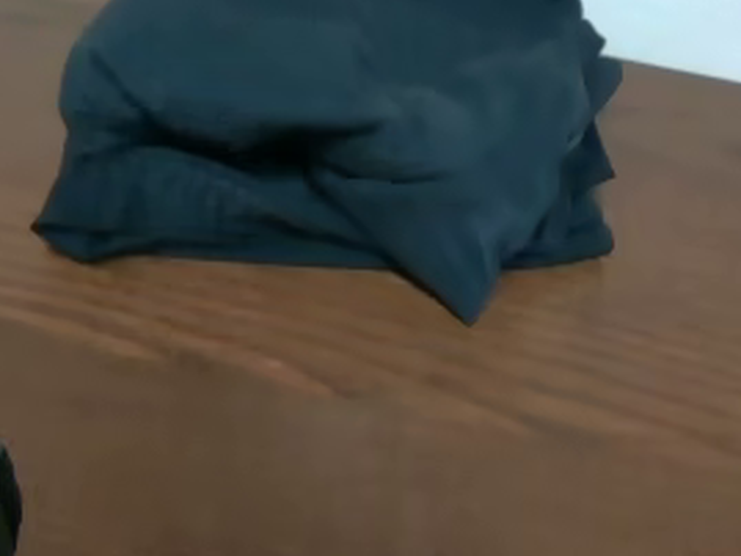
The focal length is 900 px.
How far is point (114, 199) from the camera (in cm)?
35.0
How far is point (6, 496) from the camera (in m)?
0.095
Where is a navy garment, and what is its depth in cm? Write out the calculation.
Pixel: (340, 81)
Endpoints: (73, 50), (595, 132)
Size in pixels = sqrt((595 - 73)^2 + (132 - 50)^2) = 528 px
Real size ≈ 22.5 cm
Distance from the camera = focal length * real size / size in pixels = 900 * 22.5 / 528 = 38.4 cm
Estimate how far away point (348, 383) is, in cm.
32.3
